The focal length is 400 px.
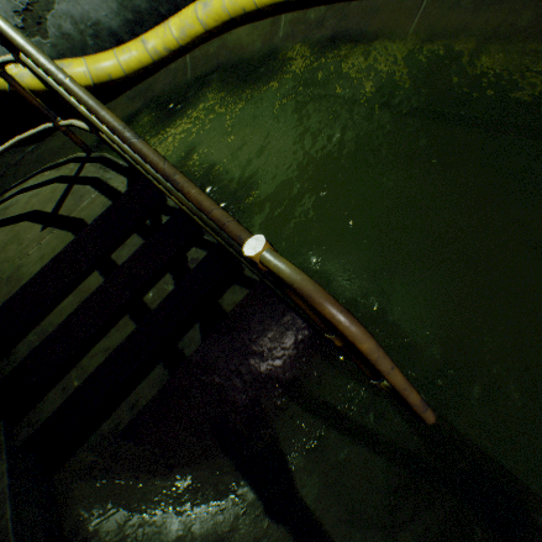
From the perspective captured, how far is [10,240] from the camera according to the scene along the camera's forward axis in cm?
270

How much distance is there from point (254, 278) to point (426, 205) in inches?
46.0

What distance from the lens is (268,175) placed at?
342cm

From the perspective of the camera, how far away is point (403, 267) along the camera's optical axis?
7.24 ft

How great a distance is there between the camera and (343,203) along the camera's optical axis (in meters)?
2.74

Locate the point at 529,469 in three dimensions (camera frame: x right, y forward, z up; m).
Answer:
(0.97, 1.47, -0.73)

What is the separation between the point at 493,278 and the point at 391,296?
524 millimetres

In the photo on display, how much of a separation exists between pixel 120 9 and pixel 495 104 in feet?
17.2

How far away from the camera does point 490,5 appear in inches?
103

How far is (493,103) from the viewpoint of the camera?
7.62ft

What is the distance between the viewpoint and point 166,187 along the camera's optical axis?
63.3 inches

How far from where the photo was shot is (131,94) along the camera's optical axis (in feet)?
18.9

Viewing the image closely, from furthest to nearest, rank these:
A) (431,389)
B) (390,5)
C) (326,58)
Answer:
(326,58) → (390,5) → (431,389)

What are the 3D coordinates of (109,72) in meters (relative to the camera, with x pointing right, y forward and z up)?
(-2.20, 5.41, 2.74)

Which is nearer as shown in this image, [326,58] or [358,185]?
[358,185]

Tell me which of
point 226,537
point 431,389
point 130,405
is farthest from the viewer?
point 130,405

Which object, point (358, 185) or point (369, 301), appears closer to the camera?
point (369, 301)

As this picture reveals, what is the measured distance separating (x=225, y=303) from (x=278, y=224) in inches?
42.6

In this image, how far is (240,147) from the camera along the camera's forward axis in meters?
3.97

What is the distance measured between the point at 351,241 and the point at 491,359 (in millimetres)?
1097

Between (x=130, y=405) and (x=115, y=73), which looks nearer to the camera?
(x=130, y=405)

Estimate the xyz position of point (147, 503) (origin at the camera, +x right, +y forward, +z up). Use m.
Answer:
(-0.50, 1.85, -0.96)

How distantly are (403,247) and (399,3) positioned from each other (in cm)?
255
